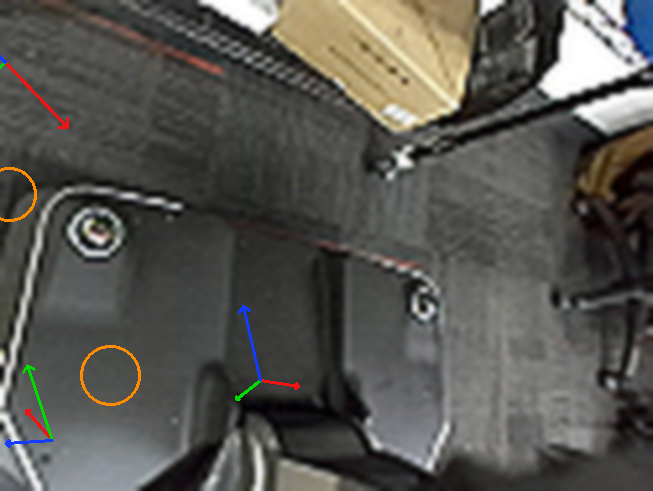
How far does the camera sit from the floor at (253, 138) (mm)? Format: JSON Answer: {"value_mm": 971}
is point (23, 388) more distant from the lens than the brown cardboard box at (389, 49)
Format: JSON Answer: {"value": false}
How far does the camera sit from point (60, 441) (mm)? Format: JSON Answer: {"value_mm": 443}
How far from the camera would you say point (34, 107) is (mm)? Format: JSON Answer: {"value_mm": 719}
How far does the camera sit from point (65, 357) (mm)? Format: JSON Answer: {"value_mm": 463}
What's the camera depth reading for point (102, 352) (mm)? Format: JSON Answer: {"value_mm": 486}
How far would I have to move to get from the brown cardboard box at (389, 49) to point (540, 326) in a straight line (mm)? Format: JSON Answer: {"value_mm": 1198}
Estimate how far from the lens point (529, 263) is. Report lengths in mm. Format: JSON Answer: {"value_mm": 1585}
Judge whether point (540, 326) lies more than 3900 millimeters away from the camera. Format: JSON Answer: {"value": false}
